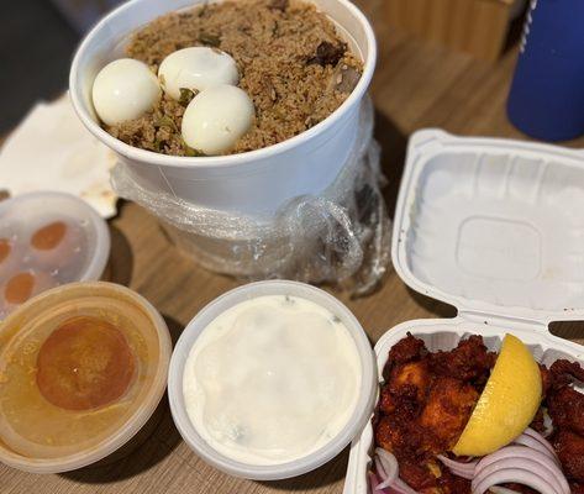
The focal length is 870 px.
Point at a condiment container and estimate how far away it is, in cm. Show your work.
Location: (301, 462)
Edge pixels: (171, 408), (371, 356)
Size in pixels = sqrt((371 - 171)^2 + (408 - 356)^2) = 207 px
Physical size ≈ 12.1 cm
Distance from the camera = focal length * physical size / size in pixels = 870 * 12.1 / 207 = 50.9 cm
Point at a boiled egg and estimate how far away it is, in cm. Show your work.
Location: (196, 71)
Edge pixels: (158, 75), (236, 66)
Size in pixels = sqrt((236 - 158)^2 + (75 - 66)^2) = 79 px
Physical size ≈ 4.9 cm
Distance from the camera = focal length * physical size / size in pixels = 870 * 4.9 / 79 = 54.0 cm
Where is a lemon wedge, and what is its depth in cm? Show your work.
Location: (504, 401)
Edge pixels: (477, 455), (529, 350)
Size in pixels = sqrt((529 - 477)^2 + (455 - 350)^2) = 117 px
Physical size ≈ 6.5 cm
Distance from the camera = focal length * physical size / size in pixels = 870 * 6.5 / 117 = 48.3 cm
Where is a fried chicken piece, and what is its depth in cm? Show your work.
Location: (447, 413)
Edge pixels: (432, 451), (459, 379)
Size in pixels = sqrt((459 - 432)^2 + (451 - 379)^2) = 77 px
Physical size ≈ 4.3 cm
Distance from the camera = focal length * physical size / size in pixels = 870 * 4.3 / 77 = 48.6 cm
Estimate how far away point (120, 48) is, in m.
0.593
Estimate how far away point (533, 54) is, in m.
0.615
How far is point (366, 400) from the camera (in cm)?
50.2
